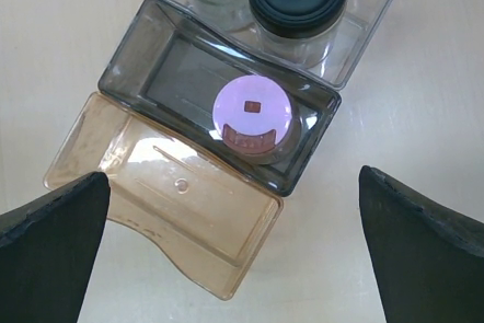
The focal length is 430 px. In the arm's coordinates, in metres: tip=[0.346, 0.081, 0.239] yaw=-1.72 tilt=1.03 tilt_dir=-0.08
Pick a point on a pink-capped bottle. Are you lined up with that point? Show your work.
Pink-capped bottle: at (253, 113)
Spot straight below the gripper: (267, 184)
Offset right in the picture ~ -0.003 m
Offset up in the picture ~ 0.040 m
Picture right, in the arm's axes = (cos(yaw), sin(yaw)) = (cos(-1.72), sin(-1.72)) = (-0.149, -0.989)
Picture up, in the arm's axes = (-sin(yaw), cos(yaw)) = (0.989, -0.149)
Move = offset right * picture right + offset up * picture up = -0.003 * (-0.149, -0.989) + 0.040 * (0.989, -0.149) = (0.040, -0.003) m
Target = tip + move = (0.346, 0.081) + (0.040, -0.003) = (0.386, 0.078) m
Distance to move = sqrt(0.040**2 + (-0.003)**2) = 0.040 m
Lined up (within 0.02 m)? 0.040 >= 0.02, so no
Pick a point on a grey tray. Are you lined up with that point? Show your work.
Grey tray: at (159, 67)
Spot straight below the gripper: (267, 184)
Offset right in the picture ~ -0.095 m
Offset up in the picture ~ 0.102 m
Picture right, in the arm's axes = (cos(yaw), sin(yaw)) = (cos(-1.72), sin(-1.72)) = (-0.149, -0.989)
Picture up, in the arm's axes = (-sin(yaw), cos(yaw)) = (0.989, -0.149)
Move = offset right * picture right + offset up * picture up = -0.095 * (-0.149, -0.989) + 0.102 * (0.989, -0.149) = (0.115, 0.079) m
Target = tip + move = (0.346, 0.081) + (0.115, 0.079) = (0.461, 0.160) m
Distance to move = sqrt(0.115**2 + 0.079**2) = 0.140 m
Lined up (within 0.02 m)? 0.140 >= 0.02, so no
